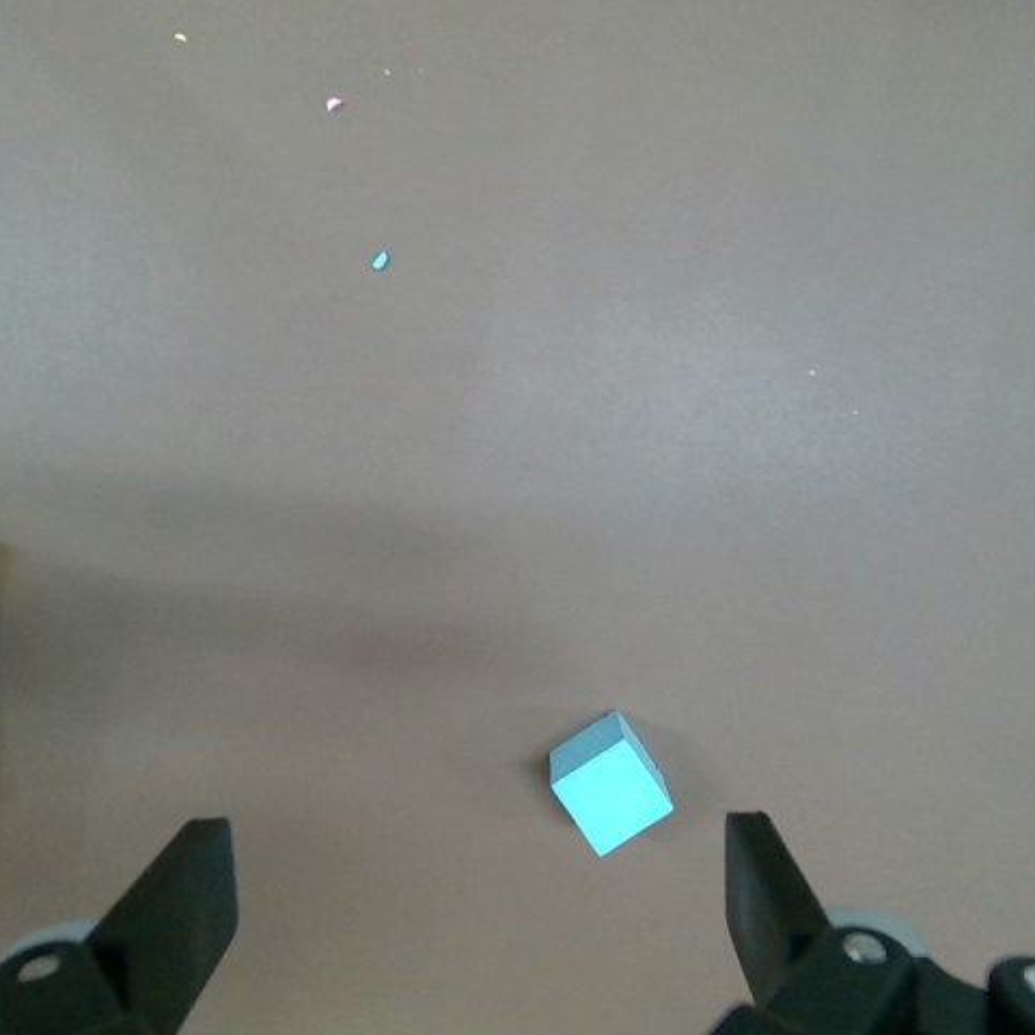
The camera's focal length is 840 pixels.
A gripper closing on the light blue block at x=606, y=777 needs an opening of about 0.061 meters.
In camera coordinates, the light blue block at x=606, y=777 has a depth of 0.535 meters.
